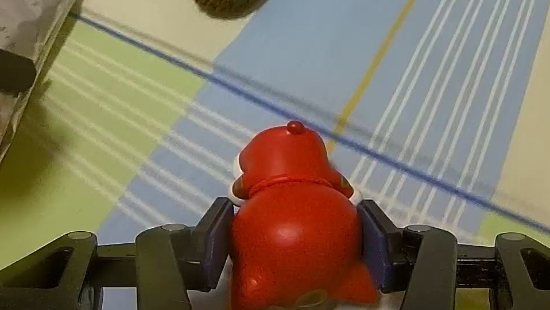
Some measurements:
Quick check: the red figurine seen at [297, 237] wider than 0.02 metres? yes
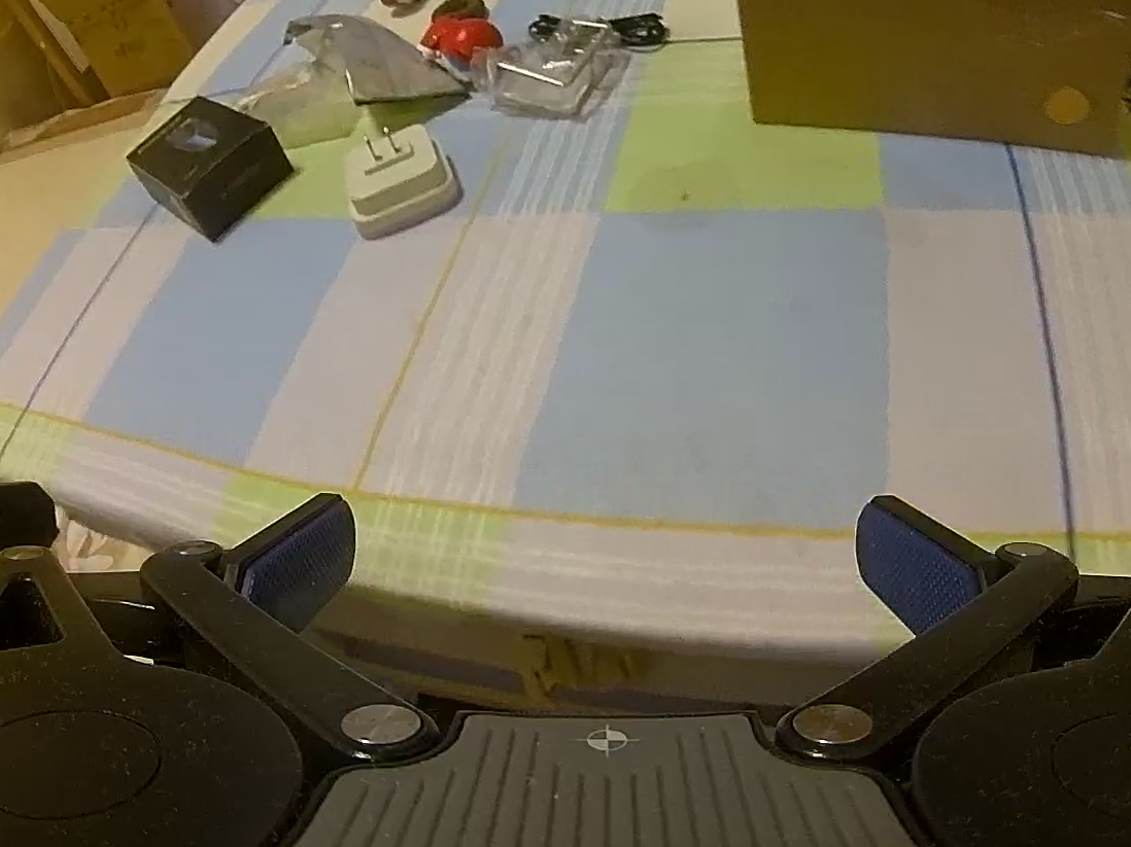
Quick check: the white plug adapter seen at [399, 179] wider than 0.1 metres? no
